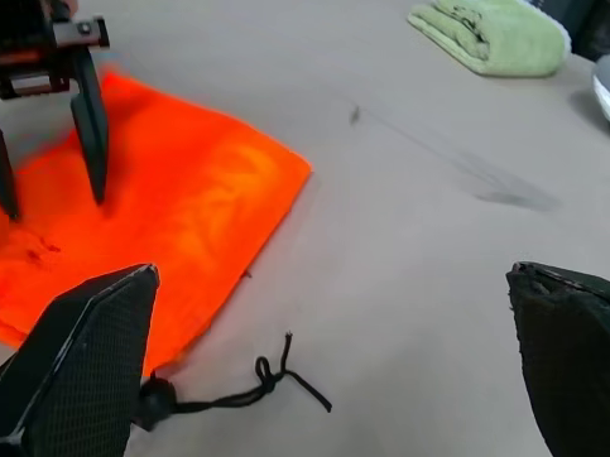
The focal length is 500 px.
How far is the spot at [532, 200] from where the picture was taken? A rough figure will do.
363 millimetres.
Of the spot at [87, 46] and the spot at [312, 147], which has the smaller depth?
The spot at [87, 46].
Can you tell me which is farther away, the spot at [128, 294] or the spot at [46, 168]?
The spot at [46, 168].
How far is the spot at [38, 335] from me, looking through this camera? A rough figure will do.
68 millimetres.
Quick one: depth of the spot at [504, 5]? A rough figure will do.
582 millimetres.
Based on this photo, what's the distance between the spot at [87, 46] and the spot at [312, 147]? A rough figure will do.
164 millimetres.
